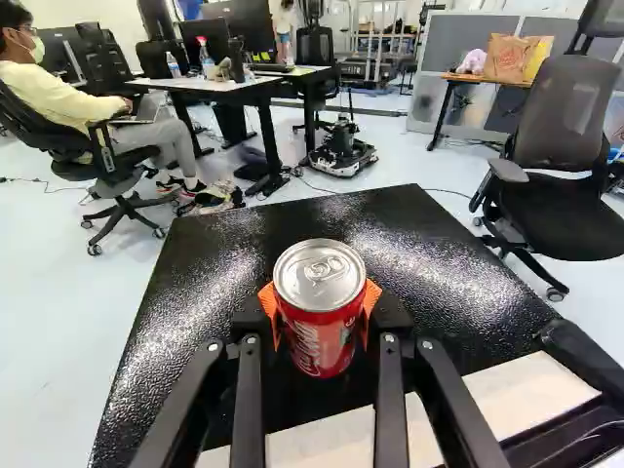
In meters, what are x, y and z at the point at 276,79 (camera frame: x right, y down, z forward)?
(-0.305, -1.131, 1.594)

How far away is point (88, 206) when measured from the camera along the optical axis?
6.384 feet

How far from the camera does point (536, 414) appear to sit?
0.598ft

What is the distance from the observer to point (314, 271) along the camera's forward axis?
13.4 cm

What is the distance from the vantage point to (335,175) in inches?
87.91

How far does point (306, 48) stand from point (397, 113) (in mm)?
2080

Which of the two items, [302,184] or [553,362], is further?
[302,184]

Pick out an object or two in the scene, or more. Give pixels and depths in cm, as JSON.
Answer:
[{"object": "small wheeled machine", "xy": [342, 151], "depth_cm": 220.6}, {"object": "small fridge", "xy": [224, 255], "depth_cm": 33.0}, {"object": "desk", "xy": [230, 89], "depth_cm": 136.3}, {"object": "red drink can", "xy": [319, 307], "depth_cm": 11.7}]

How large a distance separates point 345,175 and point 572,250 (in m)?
1.62

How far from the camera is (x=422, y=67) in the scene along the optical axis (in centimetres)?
262.9

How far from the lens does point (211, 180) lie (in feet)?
7.32

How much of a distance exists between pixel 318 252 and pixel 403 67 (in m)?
6.34

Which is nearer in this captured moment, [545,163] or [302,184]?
[545,163]

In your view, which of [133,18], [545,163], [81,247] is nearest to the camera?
[545,163]

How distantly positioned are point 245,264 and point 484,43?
11.045ft

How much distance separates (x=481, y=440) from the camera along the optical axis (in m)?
0.08

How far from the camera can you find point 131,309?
46.27 inches

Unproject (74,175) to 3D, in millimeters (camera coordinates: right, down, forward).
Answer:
(-1398, -382, 1283)
